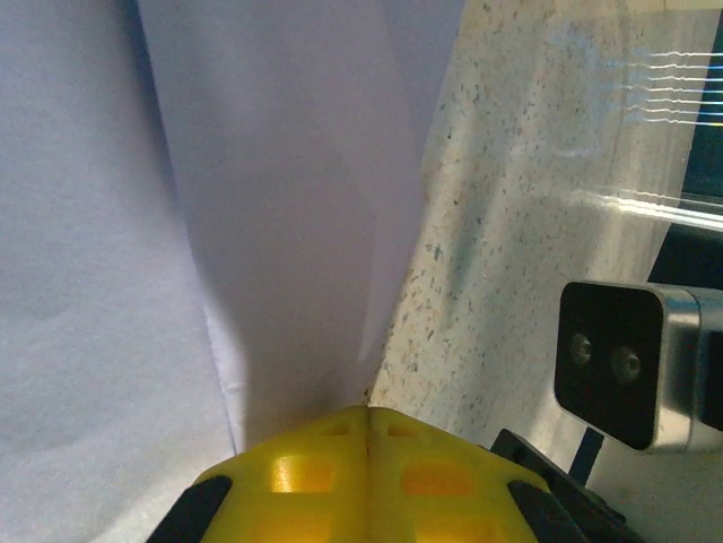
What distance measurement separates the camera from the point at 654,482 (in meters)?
0.12

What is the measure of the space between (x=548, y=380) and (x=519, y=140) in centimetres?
21.4

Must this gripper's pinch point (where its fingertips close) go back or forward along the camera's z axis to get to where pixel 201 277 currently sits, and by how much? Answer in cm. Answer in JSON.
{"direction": "back", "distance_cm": 2.2}

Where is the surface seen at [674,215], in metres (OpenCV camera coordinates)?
(0.502, -0.089, 0.697)

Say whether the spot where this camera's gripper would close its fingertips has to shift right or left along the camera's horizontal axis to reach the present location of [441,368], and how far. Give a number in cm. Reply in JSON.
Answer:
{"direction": "right", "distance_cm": 2.8}

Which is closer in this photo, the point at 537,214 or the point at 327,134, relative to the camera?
the point at 327,134

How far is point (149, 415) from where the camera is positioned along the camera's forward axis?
7.3 centimetres

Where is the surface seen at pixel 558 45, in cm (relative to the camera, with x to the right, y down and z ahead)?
(7.1, -8.1, 15.8)

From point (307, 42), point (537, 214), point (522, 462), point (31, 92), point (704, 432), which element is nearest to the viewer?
point (31, 92)

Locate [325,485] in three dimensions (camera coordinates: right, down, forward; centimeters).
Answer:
(-0.6, 3.6, 7.3)

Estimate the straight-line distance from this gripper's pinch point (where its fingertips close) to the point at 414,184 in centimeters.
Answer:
6.0

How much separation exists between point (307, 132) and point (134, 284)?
0.04 metres

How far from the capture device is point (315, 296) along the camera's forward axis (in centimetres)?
9.3

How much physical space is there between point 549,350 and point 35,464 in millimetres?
280

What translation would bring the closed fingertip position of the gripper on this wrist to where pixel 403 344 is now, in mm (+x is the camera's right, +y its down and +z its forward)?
(12, -12, 40)

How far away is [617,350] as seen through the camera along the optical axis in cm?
11.6

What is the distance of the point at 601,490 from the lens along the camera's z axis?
0.449ft

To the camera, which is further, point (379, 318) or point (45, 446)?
point (379, 318)

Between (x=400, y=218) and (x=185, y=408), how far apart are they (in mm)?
65

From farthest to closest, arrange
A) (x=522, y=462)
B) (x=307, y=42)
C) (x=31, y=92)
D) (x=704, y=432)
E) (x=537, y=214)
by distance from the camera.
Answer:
(x=537, y=214) > (x=522, y=462) > (x=704, y=432) > (x=307, y=42) > (x=31, y=92)

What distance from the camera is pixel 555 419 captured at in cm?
37.9

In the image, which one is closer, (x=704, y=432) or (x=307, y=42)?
(x=307, y=42)

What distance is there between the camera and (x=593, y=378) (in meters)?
0.12

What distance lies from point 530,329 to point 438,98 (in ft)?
0.53

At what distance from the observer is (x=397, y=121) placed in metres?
0.10

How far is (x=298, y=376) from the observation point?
0.10 meters

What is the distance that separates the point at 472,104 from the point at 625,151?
0.22 m
